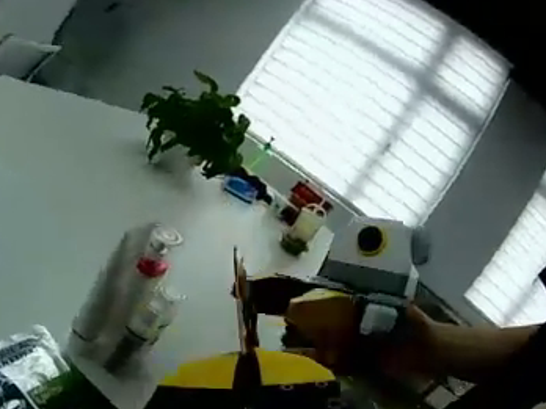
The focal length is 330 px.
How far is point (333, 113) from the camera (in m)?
2.406
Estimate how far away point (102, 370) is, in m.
0.323
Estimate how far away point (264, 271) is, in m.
0.852
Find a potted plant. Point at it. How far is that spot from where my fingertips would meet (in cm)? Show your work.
Where the fingertips would meet: pixel (227, 326), depth ~ 12.4 cm
Potted plant: pixel (201, 126), depth ~ 99.7 cm
Ahead = object depth - fingertip depth = 99.7 - 12.4 = 87.3 cm
Right of the fingertips ~ -9.7 cm
Down from the fingertips ~ -27.4 cm
Distance = sqrt(ahead**2 + right**2 + down**2) = sqrt(87.3**2 + (-9.7)**2 + (-27.4)**2) = 92.0 cm
